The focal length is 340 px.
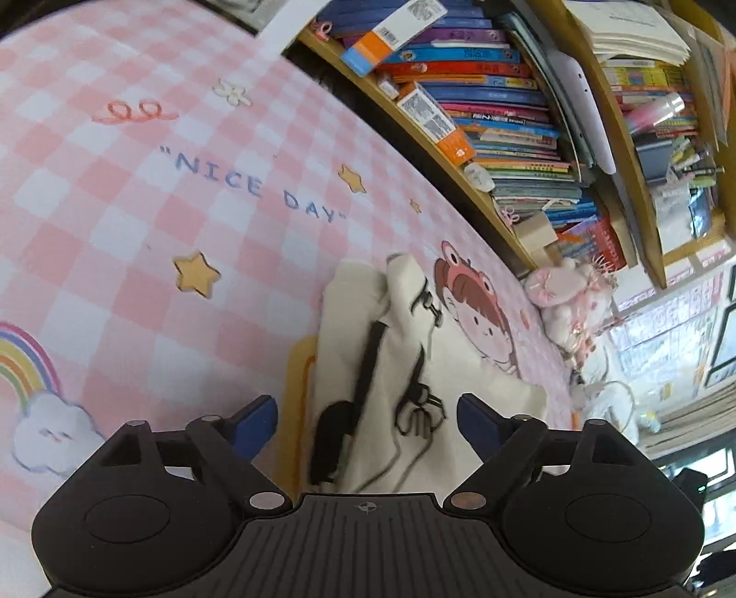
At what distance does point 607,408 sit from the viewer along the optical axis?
647 millimetres

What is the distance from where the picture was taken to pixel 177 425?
0.12m

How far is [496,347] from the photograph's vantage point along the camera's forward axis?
1.314 ft

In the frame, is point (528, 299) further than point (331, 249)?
Yes

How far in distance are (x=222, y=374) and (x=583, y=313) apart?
0.68 metres

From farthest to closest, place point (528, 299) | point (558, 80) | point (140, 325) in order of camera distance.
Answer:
point (528, 299) > point (558, 80) > point (140, 325)

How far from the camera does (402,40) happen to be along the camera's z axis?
1.028ft

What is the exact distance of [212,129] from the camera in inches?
7.76

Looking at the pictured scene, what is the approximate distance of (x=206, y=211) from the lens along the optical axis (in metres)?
0.17

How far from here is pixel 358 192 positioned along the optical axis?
1.001 feet

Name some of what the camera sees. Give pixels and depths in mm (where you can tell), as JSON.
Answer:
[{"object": "wooden bookshelf", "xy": [483, 92], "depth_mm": 424}, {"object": "pink checked mat", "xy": [138, 221], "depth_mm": 138}, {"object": "pink plush toy", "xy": [571, 299], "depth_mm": 604}, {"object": "cream garment", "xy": [391, 364]}]

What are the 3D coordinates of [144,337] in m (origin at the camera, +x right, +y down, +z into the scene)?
(-0.096, 0.009, 0.123)

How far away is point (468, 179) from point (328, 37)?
1.000 ft

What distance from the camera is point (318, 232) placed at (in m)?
0.24

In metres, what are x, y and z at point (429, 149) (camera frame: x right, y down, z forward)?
(0.088, -0.242, 0.450)

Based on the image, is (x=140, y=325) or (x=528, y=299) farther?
(x=528, y=299)

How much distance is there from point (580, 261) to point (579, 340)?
17.1 centimetres

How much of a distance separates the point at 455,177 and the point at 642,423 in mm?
3011
